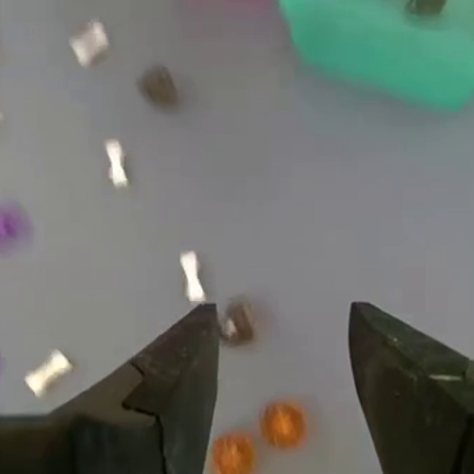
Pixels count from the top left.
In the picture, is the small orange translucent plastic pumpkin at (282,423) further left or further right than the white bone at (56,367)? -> right
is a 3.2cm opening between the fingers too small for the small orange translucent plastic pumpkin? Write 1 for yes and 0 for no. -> 0
